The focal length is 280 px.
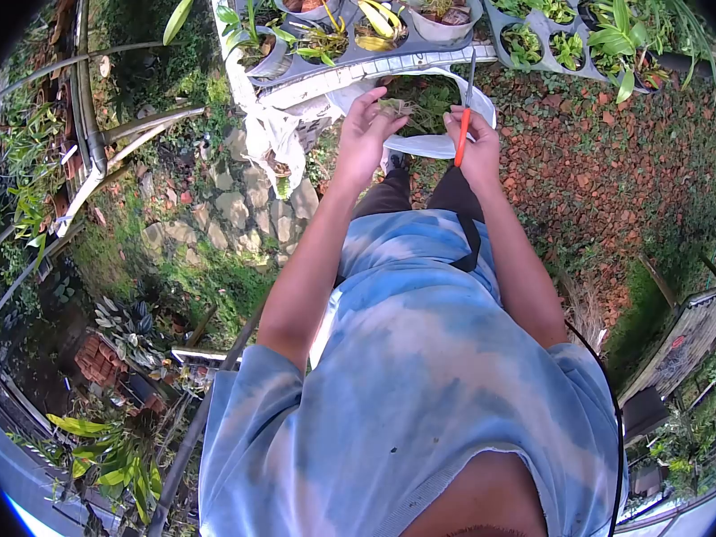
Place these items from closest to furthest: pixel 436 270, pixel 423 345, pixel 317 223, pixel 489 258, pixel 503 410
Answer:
pixel 503 410, pixel 423 345, pixel 436 270, pixel 317 223, pixel 489 258

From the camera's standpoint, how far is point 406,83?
766 millimetres

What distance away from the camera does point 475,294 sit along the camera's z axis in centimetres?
30.7

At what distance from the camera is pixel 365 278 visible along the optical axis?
0.367 meters

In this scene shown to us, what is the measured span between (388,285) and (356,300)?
0.044 metres

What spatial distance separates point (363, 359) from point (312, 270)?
0.510 feet

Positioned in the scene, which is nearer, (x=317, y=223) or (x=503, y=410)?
(x=503, y=410)

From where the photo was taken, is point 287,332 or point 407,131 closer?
point 287,332

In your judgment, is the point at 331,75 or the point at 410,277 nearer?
the point at 410,277

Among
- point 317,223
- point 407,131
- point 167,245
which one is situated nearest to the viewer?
point 317,223

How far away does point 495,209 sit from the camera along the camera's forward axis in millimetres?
365

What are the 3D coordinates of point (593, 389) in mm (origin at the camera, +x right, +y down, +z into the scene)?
(251, 128, 191)

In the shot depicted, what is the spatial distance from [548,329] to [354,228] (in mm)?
374

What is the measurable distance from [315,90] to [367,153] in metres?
0.266

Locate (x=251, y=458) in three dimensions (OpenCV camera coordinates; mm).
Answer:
(-87, 150, 170)

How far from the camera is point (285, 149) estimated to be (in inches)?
24.38

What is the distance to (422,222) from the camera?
18.04 inches

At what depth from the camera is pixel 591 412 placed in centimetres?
16.5

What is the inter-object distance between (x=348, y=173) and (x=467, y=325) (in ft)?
0.786

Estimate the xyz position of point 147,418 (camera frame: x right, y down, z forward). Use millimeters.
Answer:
(-1024, 706, 881)

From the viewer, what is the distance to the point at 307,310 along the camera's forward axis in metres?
0.362

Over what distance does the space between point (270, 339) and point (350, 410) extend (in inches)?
7.70

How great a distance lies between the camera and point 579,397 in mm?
182
